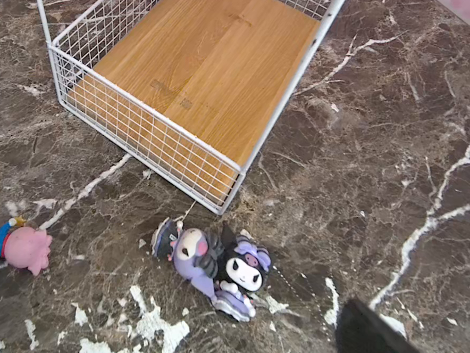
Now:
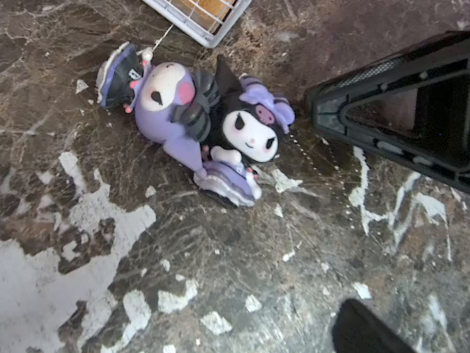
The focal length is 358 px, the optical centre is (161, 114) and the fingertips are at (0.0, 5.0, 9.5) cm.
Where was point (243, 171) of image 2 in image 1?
[241, 297]
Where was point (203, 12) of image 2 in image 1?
[212, 195]
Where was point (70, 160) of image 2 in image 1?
[136, 291]
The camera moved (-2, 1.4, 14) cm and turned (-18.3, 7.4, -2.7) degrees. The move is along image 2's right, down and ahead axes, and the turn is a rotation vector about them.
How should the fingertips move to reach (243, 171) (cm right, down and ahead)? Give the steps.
In image 1: (241, 297)
Lens distortion: small
Without the rotation = (241, 297) rotated by (18.3, -7.4, 2.7) degrees = (183, 169)
Disparity in x = 183 - 243 = -60 px
Pixels from centre = 183 - 161 = 22 px
Depth = (focal length × move right - pixels from centre × move ahead) / disparity = (358 × (-2) - 22 × 14) / (-60) = (-716 - 308) / (-60) = -1024 / (-60) = 17.1 cm
Right of the camera ≈ 3.9 cm
Down from the camera ≈ 2.5 cm
From the fingertips = (right, down, depth) - fingertips = (3.9, 2.5, 17.1) - (0.0, 5.0, 9.5) = (3.9, -2.5, 7.6) cm
Between the fingers? no
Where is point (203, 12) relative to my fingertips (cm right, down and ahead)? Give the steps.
In image 1: (212, 195)
Lens distortion: small, but non-square pixels can throw off triangulation
Estimated depth ≈ 20.0 cm
Right of the camera ≈ 2.4 cm
Down from the camera ≈ -5.4 cm
From the fingertips = (right, down, depth) - fingertips = (2.4, -5.4, 20.0) - (0.0, 5.0, 9.5) = (2.4, -10.4, 10.5) cm
Between the fingers? no
